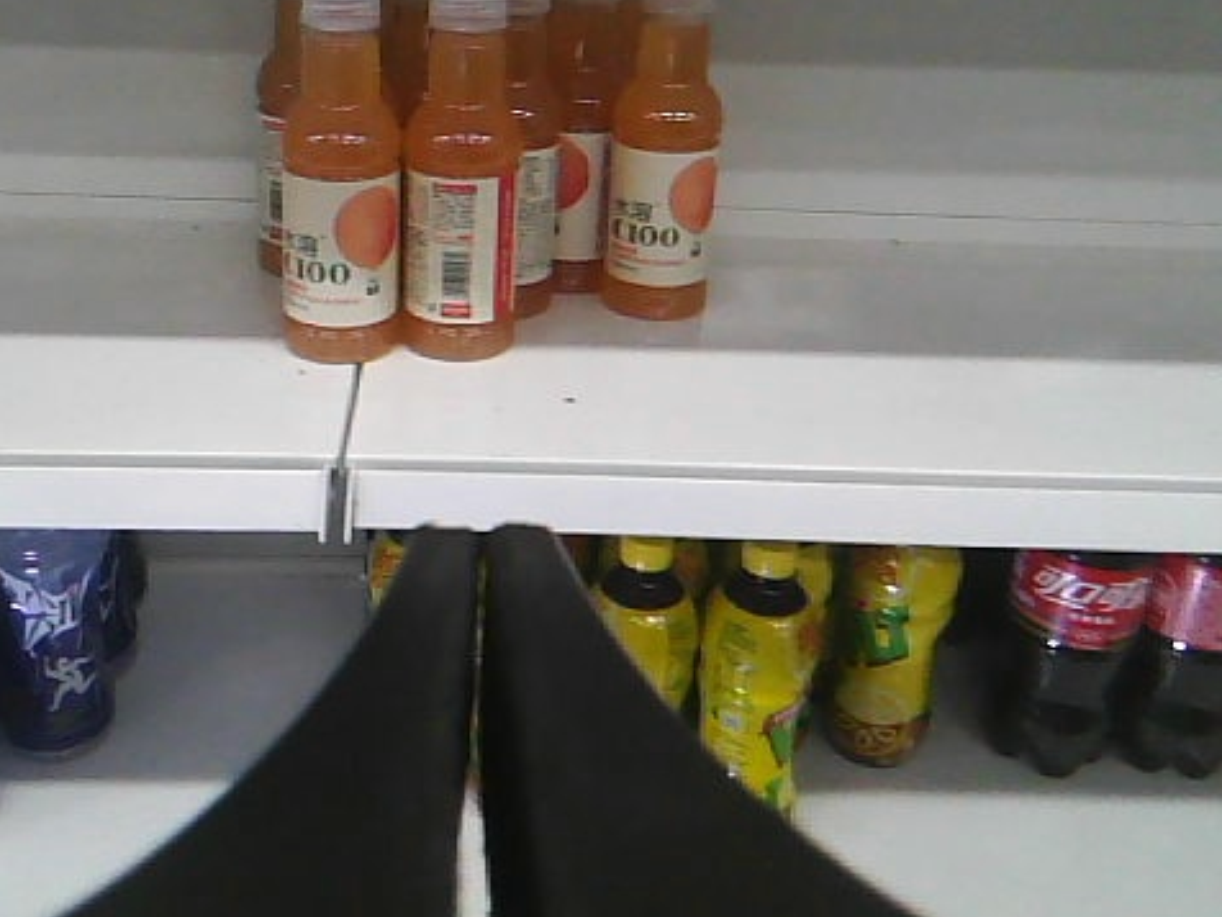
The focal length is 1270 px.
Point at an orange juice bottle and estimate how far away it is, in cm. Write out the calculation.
Location: (671, 116)
Opposite edges: (613, 144), (716, 153)
Span in pixels = sqrt((716 - 613)**2 + (153 - 144)**2) = 103 px
Physical span ~ 5.8 cm
Depth = focal length * physical span / span in pixels = 1270 * 5.8 / 103 = 71.5 cm
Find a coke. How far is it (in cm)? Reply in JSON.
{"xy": [1076, 599], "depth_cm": 77.6}
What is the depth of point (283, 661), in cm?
91.1
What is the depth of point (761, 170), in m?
0.895
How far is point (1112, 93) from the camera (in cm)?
87.6
